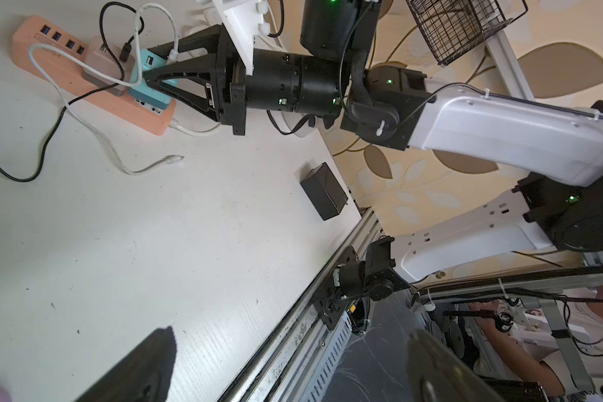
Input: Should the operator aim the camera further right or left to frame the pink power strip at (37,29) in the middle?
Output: left
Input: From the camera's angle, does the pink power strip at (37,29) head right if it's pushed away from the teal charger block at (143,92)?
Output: no
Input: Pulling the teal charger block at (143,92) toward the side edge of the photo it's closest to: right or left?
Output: left
